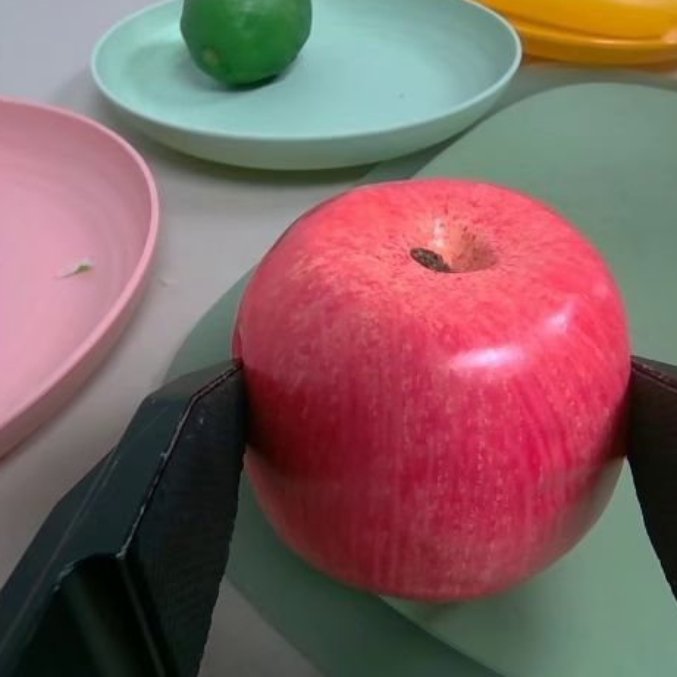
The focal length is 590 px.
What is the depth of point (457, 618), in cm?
11.7
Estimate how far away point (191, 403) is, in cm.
7.9
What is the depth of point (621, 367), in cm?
9.3
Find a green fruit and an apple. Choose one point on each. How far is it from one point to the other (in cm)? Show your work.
Green fruit: at (247, 19), depth ~ 26.3 cm
Apple: at (432, 345), depth ~ 8.1 cm
Difference in the image plane ~ 15.9 cm
Depth difference = 26.3 - 8.1 = 18.2 cm
Total distance = sqrt(difference in the image plane**2 + depth difference**2) = sqrt(15.9**2 + 18.2**2) = 24.2 cm
